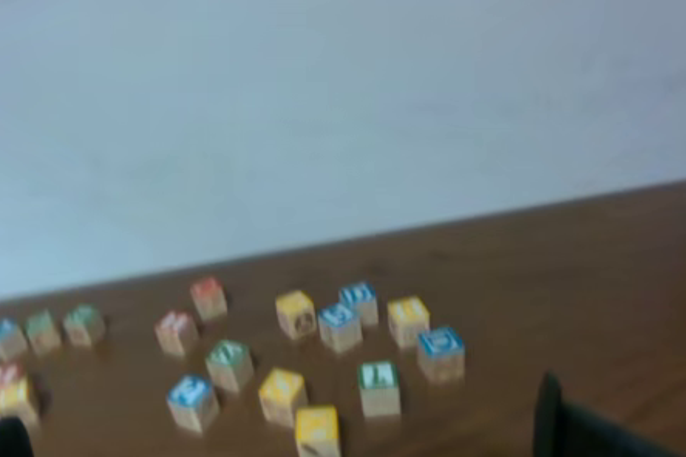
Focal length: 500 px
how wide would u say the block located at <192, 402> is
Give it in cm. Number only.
4.2
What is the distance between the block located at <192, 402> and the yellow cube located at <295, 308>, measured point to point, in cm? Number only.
14.4
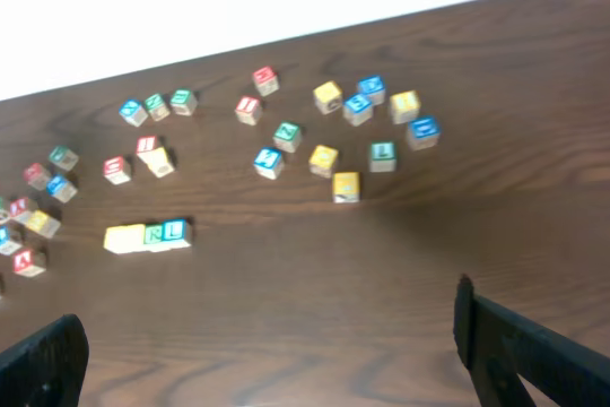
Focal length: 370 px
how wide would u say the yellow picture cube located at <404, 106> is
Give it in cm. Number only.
4.0
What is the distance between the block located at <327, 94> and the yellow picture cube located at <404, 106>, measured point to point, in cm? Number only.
11.2
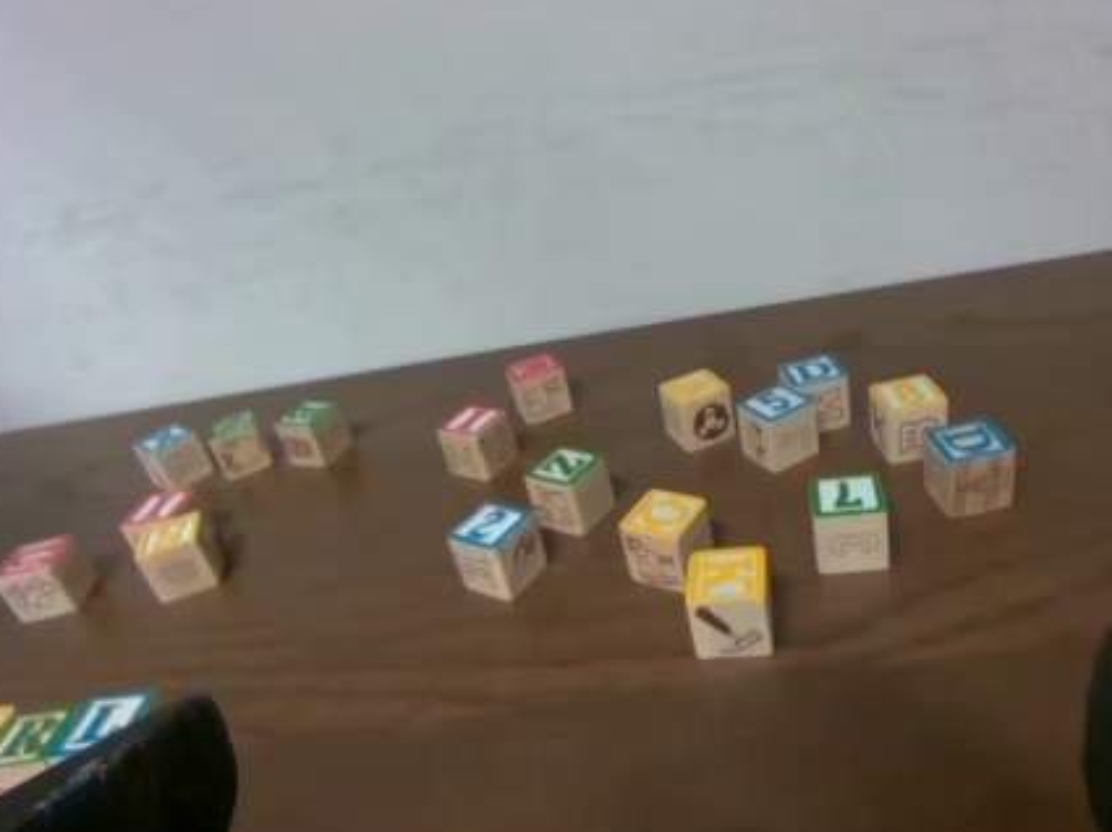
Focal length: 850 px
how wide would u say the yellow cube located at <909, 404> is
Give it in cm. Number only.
3.5
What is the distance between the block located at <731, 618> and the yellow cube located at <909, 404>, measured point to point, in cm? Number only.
15.7
